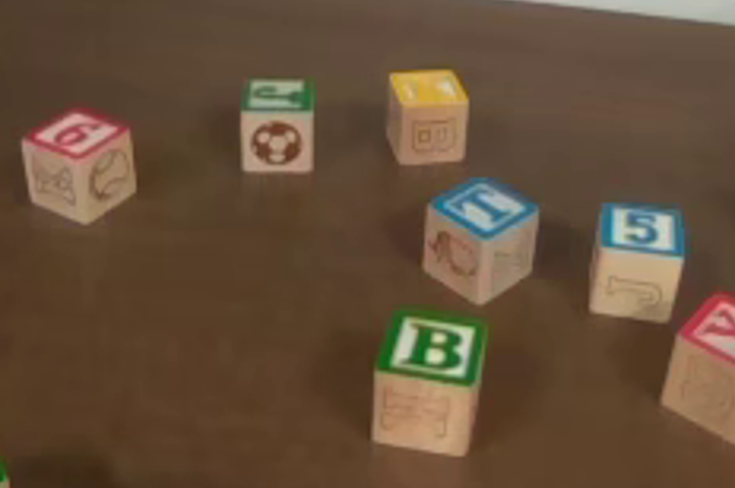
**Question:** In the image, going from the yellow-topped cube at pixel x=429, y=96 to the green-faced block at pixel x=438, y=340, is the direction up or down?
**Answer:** Down

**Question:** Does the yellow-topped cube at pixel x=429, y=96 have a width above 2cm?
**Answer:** Yes

